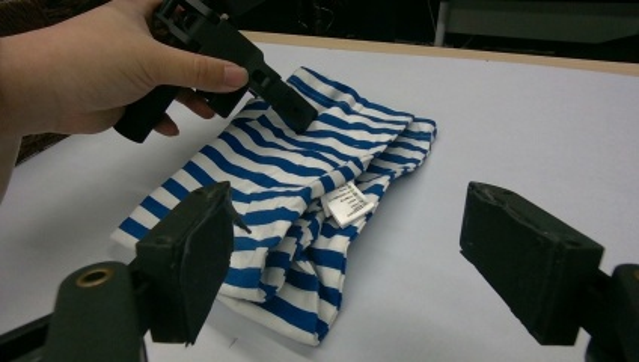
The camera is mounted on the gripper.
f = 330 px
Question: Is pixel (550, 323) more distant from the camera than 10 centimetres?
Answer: No.

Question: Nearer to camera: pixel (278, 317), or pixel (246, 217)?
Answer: Pixel (278, 317).

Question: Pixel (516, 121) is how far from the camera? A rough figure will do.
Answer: Roughly 29 centimetres from the viewpoint.

